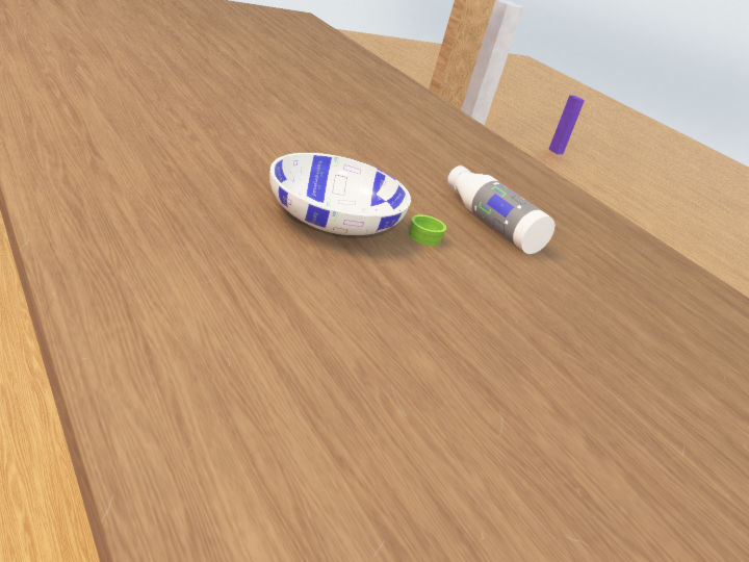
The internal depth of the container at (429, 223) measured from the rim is 0.016m.
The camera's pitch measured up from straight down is 61°.
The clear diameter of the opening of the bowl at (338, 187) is 0.146m.
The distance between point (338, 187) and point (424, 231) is 0.121m.
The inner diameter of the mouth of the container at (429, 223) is 0.033m.
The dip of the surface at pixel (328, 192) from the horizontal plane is 29°.
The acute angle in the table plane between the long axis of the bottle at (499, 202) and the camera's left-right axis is 57°.
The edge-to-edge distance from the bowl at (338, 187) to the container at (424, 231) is 0.015m.
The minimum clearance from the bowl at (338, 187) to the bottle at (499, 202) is 0.111m.
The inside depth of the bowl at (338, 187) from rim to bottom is 0.041m.
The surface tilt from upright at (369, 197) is 52°.
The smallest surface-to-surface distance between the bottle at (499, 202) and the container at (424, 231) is 0.077m.
